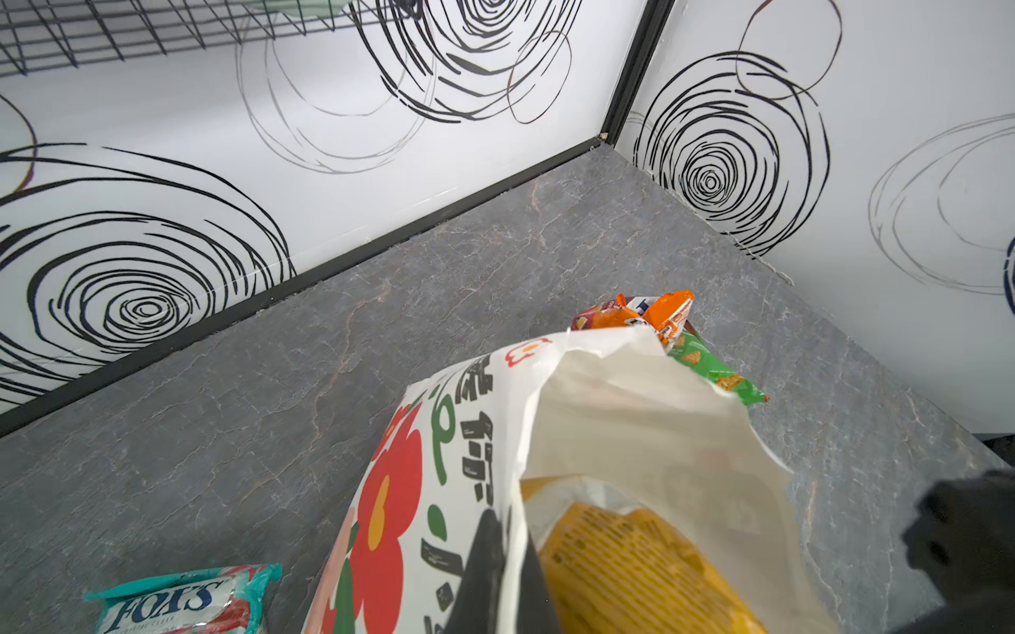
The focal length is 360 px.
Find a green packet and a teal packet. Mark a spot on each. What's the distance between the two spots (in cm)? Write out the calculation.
Green packet: pixel (689, 351), depth ~ 39.7 cm
Teal packet: pixel (199, 602), depth ~ 24.3 cm
Difference in the image plane ~ 44.3 cm
Depth difference = 39.7 - 24.3 = 15.4 cm
Distance = sqrt(difference in the image plane**2 + depth difference**2) = sqrt(44.3**2 + 15.4**2) = 46.9 cm
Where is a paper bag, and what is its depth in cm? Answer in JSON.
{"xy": [435, 469], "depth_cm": 12.2}
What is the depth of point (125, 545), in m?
0.295
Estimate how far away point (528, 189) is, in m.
0.581
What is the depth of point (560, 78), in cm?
54.5
